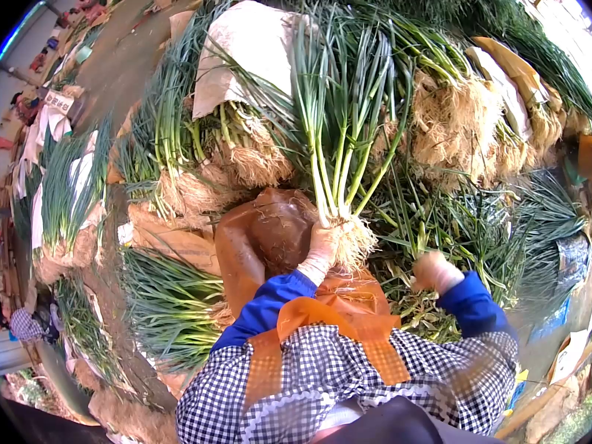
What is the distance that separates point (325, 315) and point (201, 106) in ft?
1.860

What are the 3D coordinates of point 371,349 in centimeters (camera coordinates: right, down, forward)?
(10.1, 17.2, 26.0)

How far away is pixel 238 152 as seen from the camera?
0.488 m

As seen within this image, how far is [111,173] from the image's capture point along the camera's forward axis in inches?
43.90

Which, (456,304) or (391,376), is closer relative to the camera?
(391,376)

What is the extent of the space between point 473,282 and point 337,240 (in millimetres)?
297

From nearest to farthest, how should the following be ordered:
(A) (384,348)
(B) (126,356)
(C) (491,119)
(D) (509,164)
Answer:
(A) (384,348)
(C) (491,119)
(D) (509,164)
(B) (126,356)

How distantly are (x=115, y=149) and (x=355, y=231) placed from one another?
1.606 metres

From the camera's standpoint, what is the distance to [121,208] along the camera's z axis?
1134 millimetres

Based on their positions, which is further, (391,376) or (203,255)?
(203,255)

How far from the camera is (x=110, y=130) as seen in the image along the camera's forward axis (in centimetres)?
118.8

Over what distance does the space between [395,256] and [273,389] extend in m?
0.574

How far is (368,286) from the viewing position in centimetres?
51.3

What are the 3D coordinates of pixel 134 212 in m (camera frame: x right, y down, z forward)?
(-0.750, -0.048, 0.859)

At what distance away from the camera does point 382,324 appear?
31.5 cm

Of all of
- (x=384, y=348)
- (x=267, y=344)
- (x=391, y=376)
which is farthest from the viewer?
(x=267, y=344)

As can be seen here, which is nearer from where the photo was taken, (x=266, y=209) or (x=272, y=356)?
(x=272, y=356)

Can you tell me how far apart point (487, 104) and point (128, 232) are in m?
1.665

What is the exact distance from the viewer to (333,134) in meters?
0.522

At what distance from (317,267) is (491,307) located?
0.376 metres

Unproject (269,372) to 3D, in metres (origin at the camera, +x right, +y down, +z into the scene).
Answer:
(-0.034, 0.182, 0.230)

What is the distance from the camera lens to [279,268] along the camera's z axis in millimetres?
549

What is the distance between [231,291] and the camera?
1.844 ft
